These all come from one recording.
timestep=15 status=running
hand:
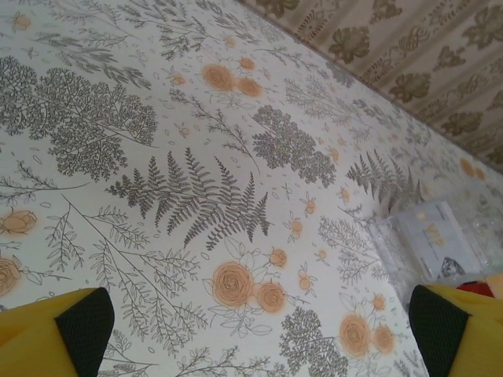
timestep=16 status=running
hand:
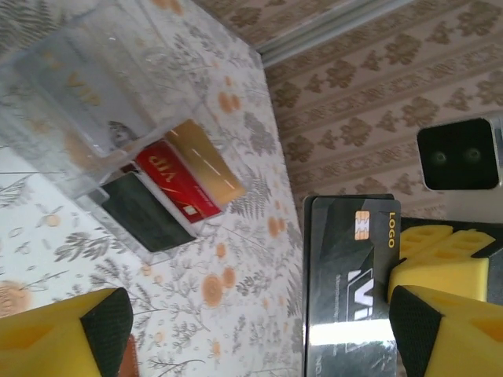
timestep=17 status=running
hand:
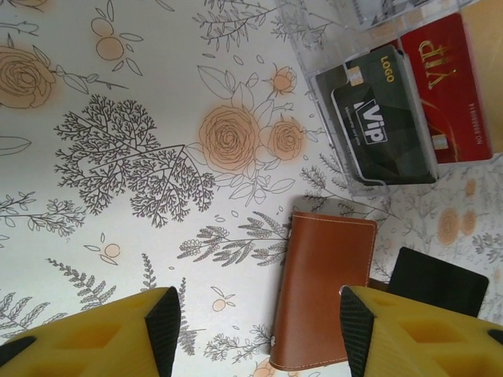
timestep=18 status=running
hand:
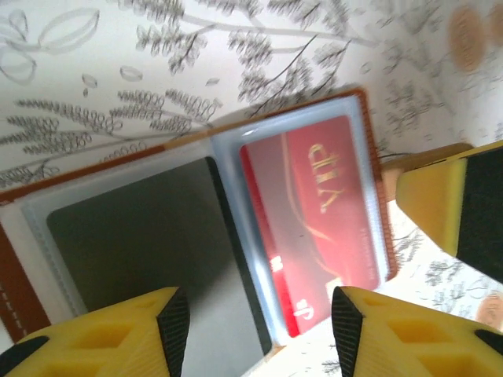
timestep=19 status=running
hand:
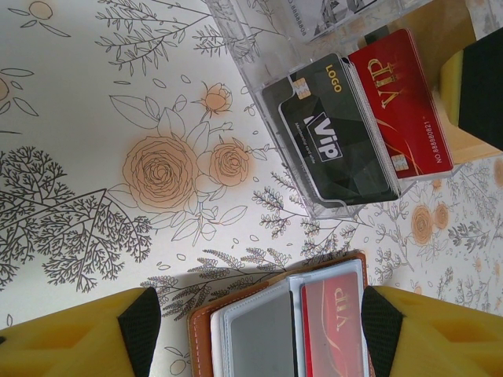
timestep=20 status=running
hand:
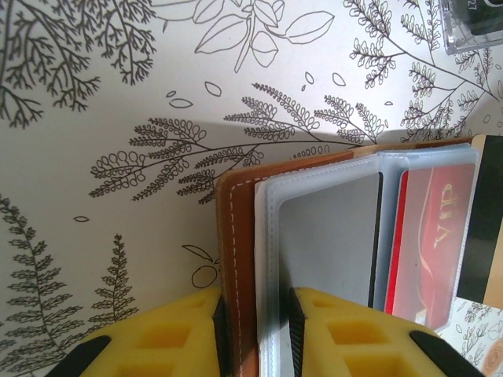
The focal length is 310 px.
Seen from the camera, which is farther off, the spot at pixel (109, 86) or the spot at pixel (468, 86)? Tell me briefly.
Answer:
The more distant is the spot at pixel (468, 86).
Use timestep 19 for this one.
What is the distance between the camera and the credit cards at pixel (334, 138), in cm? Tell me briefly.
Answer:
Close to 18.6 cm.
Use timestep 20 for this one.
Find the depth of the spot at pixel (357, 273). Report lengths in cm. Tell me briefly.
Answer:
Maybe 11.5 cm.
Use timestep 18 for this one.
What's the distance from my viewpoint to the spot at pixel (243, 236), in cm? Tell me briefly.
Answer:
That's 11.9 cm.
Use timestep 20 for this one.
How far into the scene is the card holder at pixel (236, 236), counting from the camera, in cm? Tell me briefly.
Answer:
Approximately 7.5 cm.
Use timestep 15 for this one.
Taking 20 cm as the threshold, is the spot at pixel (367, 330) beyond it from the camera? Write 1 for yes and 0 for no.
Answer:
1
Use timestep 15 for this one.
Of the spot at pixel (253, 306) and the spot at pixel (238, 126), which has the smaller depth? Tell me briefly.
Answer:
That's the spot at pixel (253, 306).
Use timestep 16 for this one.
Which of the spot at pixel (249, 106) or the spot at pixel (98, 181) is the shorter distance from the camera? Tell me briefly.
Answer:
The spot at pixel (98, 181) is closer.
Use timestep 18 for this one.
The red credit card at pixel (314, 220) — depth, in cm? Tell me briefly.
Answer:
The depth is 13.0 cm.
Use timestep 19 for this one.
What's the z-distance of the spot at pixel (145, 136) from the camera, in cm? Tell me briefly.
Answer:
Around 15.8 cm.
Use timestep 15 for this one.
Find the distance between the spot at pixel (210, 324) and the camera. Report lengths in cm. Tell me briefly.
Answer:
About 25.8 cm from the camera.
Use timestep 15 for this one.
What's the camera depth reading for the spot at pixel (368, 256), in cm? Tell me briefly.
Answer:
About 37.1 cm.
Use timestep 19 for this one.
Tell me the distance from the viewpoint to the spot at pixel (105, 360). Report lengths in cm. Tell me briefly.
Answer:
About 6.4 cm from the camera.
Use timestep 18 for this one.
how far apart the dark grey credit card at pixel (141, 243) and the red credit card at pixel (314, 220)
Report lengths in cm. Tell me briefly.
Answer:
Estimated: 7.0 cm.
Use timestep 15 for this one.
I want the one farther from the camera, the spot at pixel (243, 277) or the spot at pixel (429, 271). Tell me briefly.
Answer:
It would be the spot at pixel (429, 271).
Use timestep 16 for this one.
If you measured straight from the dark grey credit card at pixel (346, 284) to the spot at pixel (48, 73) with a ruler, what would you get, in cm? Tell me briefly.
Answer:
It comes to 23.7 cm.
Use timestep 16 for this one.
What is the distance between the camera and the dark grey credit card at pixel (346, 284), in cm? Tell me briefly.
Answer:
Roughly 11.5 cm.
